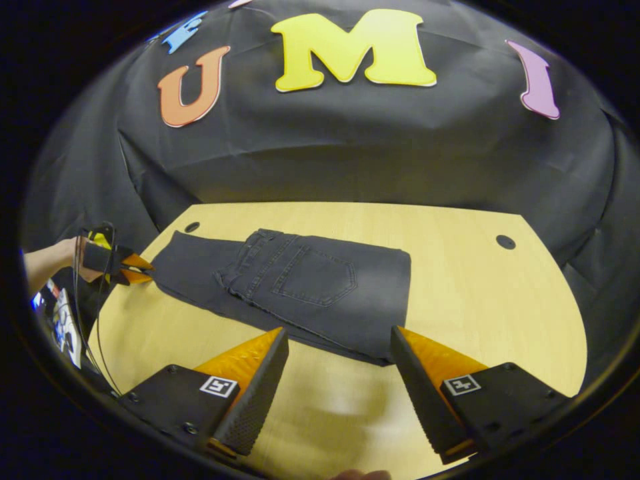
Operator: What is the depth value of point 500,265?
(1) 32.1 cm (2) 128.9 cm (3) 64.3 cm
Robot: (1)
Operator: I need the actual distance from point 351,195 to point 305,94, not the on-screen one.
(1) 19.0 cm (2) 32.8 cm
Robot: (2)
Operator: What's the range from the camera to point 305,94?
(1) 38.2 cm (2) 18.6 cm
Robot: (1)
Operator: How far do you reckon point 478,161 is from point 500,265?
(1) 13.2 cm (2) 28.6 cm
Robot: (2)
